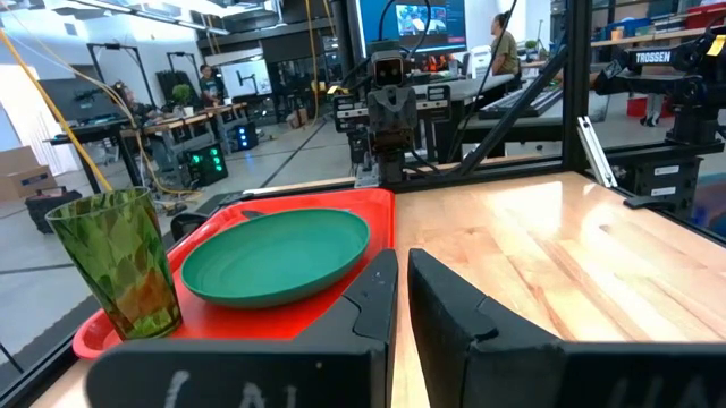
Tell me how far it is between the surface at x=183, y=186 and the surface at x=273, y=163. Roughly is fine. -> 1.2 m.
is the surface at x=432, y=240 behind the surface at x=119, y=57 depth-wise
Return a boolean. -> False
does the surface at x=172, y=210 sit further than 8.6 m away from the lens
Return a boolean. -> False
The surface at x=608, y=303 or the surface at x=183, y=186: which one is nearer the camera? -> The surface at x=608, y=303.
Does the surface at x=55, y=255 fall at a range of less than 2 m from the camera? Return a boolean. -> False
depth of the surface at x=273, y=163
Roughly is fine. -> 5.0 m.
